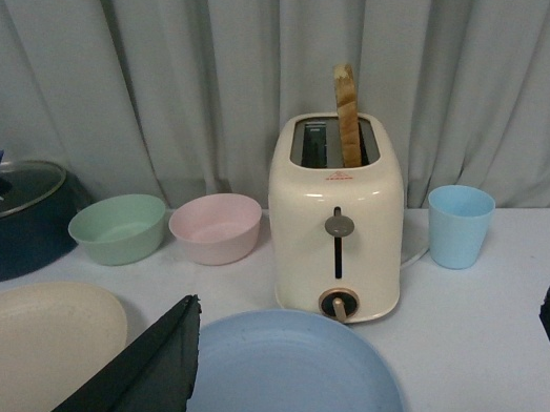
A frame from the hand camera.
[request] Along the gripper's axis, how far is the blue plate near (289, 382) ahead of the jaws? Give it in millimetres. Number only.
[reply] 166
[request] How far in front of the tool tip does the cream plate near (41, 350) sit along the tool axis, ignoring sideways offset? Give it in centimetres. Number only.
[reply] 20.4
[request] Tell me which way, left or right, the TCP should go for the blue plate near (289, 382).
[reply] left
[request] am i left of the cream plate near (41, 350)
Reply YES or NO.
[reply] NO
